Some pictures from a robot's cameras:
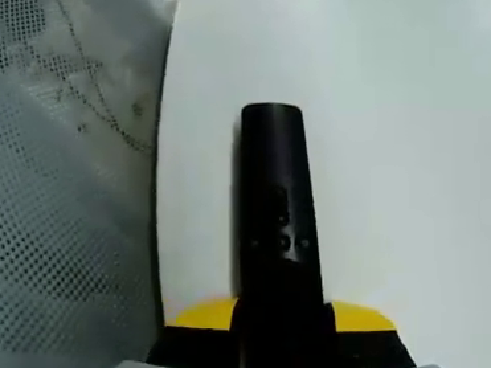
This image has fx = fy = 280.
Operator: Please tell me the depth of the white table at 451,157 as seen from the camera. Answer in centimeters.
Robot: 15.0
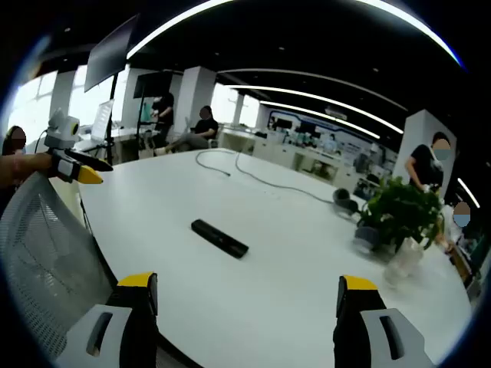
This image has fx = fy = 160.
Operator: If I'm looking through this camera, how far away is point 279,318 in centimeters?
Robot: 20.9
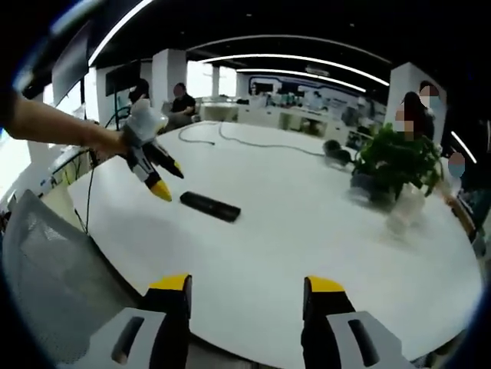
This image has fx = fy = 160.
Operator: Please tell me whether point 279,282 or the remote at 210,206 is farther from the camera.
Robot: remote at 210,206
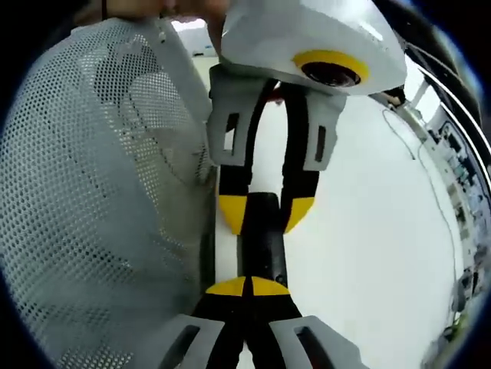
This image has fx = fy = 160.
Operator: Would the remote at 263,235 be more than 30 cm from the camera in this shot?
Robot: No
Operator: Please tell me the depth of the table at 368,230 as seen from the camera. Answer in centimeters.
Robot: 17.0
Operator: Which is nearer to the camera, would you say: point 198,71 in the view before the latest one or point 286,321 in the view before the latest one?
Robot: point 286,321 in the view before the latest one
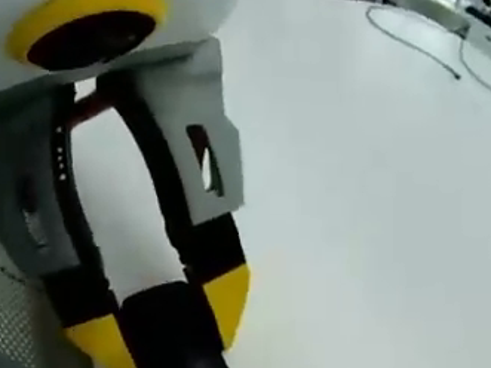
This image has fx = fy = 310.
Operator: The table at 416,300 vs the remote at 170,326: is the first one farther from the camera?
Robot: Yes
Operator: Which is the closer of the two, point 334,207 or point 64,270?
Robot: point 64,270
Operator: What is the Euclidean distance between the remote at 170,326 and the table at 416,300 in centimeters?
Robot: 14.9
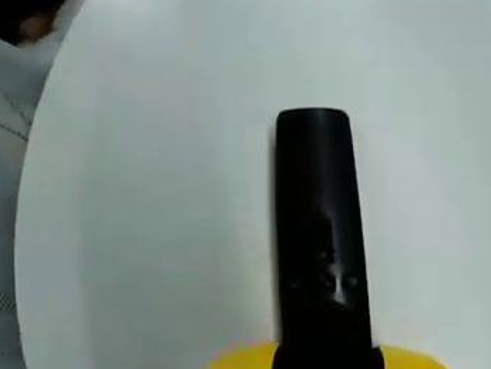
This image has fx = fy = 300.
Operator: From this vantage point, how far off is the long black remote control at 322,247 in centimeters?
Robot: 11.6
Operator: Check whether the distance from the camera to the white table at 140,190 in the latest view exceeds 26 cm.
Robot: No
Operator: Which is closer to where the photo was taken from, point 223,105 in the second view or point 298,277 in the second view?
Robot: point 298,277 in the second view
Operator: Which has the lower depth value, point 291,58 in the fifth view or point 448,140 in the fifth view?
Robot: point 448,140 in the fifth view
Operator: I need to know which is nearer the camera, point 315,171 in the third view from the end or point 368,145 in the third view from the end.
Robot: point 315,171 in the third view from the end
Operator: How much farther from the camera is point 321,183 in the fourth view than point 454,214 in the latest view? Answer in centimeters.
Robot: 7.5
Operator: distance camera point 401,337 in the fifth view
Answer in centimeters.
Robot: 15.0
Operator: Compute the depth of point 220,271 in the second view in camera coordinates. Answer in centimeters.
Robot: 28.5
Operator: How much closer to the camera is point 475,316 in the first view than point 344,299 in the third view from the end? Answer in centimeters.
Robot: 2.1
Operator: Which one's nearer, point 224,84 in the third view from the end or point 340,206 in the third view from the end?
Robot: point 224,84 in the third view from the end
